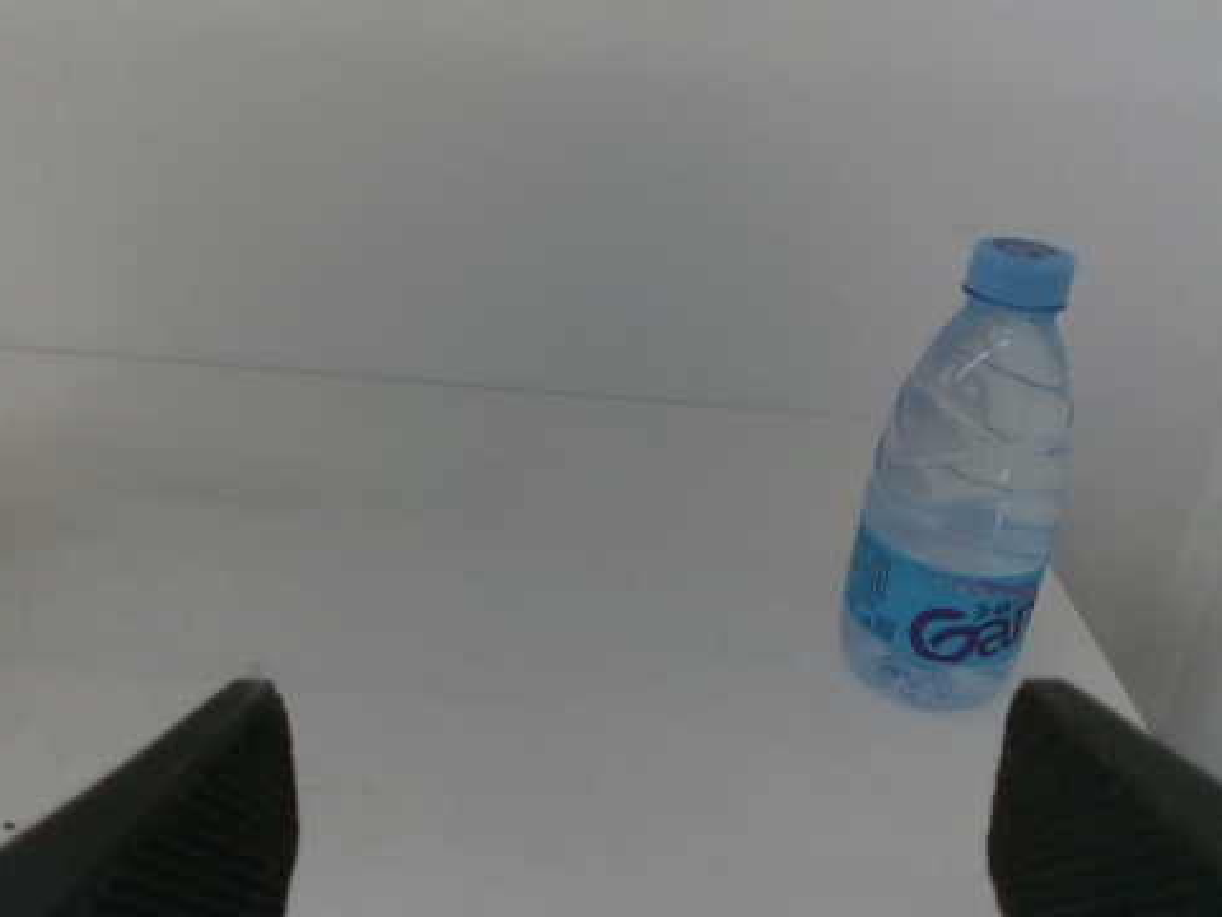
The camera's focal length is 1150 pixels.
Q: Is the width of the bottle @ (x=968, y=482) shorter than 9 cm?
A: Yes
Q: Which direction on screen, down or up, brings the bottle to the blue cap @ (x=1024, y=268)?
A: Up
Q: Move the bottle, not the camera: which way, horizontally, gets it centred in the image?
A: Left
